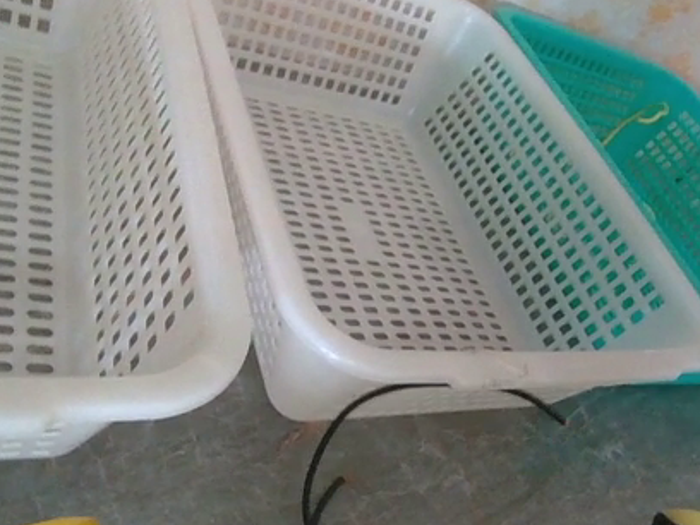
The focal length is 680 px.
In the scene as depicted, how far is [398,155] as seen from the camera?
535 mm

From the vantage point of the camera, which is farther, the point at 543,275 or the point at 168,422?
the point at 543,275

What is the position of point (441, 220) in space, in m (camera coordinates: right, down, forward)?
(0.068, -0.031, 0.498)

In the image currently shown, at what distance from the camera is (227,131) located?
287 millimetres

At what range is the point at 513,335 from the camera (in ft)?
1.46

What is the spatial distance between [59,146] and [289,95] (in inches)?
7.48

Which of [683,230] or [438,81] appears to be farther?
[683,230]

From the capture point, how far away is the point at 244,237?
0.28 meters

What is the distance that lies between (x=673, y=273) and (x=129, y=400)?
1.051 ft

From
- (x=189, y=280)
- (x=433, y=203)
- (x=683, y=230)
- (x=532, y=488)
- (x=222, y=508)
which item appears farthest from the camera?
(x=683, y=230)

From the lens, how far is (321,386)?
0.907 feet

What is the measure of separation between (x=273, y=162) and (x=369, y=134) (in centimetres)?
10.8

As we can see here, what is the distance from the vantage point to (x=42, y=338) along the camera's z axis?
296mm

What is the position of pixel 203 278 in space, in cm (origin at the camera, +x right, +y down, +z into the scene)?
(-5.0, 0.6, 23.1)

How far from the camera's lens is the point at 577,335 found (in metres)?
0.42

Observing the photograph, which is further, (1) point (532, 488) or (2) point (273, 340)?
(1) point (532, 488)

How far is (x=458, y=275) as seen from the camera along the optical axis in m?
0.46

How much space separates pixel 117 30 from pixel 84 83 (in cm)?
4.3

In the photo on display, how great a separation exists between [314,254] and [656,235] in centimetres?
20.7

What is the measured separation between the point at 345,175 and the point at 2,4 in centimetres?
23.3

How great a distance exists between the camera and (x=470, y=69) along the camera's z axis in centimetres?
53.5

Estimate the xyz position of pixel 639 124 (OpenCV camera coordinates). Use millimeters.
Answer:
(298, -142, 694)

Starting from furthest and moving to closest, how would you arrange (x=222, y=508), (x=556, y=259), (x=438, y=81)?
(x=438, y=81), (x=556, y=259), (x=222, y=508)
